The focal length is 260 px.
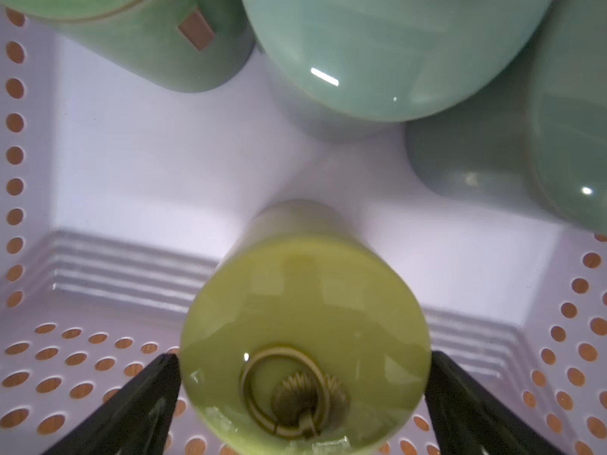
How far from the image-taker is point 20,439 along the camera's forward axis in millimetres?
97

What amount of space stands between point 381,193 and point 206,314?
118mm

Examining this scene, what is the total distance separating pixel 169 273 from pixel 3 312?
7.8 centimetres

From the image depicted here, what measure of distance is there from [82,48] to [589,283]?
305mm

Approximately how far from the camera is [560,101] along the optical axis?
0.222 ft

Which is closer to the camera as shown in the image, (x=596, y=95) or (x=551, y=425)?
(x=596, y=95)

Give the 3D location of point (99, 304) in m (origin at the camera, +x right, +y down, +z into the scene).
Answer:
(-0.131, 0.046, 0.164)

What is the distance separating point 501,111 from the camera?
0.08m

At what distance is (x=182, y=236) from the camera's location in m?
0.16

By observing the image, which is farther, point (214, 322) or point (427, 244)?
point (427, 244)

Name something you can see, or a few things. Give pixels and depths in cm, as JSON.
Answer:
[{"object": "lavender basket", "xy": [108, 271], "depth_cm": 16.0}, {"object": "greener canisters", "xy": [384, 59], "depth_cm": 5.9}]

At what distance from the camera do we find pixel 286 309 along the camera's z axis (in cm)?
7.0

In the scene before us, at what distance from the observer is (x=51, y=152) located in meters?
0.14

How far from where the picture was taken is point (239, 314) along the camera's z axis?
0.233 ft

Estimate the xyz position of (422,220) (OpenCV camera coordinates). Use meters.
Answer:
(0.074, -0.004, 0.159)

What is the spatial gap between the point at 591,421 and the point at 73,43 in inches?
12.98

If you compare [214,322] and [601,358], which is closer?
[214,322]

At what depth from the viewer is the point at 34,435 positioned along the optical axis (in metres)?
0.10
